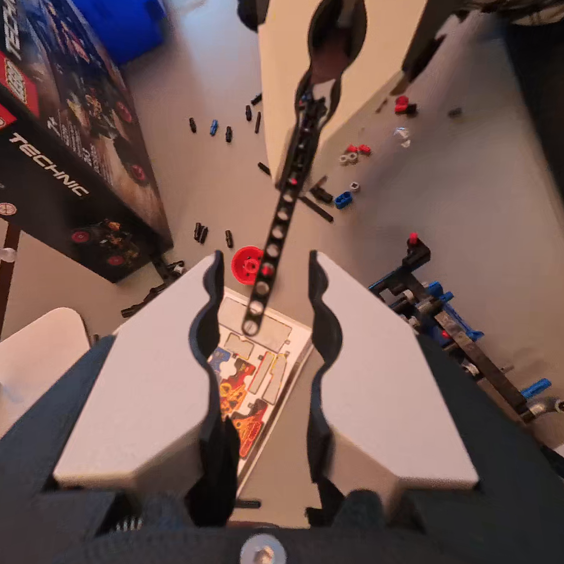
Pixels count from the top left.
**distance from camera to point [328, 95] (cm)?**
Roughly 37.3 cm from the viewpoint.

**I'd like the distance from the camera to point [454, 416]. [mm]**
I'd estimate 73 mm.

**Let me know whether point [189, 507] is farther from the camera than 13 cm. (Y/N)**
Y

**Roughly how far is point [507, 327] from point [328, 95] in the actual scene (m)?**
Around 0.260 m, point to point.

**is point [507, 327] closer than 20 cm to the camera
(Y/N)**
N

